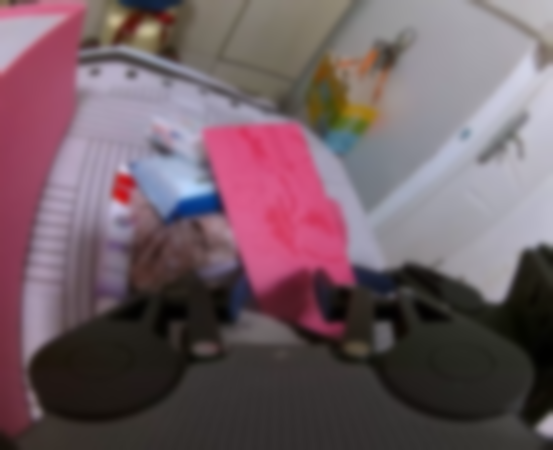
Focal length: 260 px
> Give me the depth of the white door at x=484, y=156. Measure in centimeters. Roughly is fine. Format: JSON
{"result_cm": 53}
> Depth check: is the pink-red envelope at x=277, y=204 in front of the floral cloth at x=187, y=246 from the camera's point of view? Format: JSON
{"result": false}
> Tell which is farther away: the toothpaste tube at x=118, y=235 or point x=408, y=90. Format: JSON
{"result": "point x=408, y=90"}
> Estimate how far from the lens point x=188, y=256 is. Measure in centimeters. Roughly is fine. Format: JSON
{"result_cm": 14}
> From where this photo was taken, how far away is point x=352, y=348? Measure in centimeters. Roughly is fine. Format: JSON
{"result_cm": 6}
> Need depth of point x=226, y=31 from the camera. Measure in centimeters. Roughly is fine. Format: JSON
{"result_cm": 70}
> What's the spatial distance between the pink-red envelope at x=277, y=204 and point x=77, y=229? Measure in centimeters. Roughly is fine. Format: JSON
{"result_cm": 15}
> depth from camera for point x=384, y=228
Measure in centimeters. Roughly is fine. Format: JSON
{"result_cm": 75}
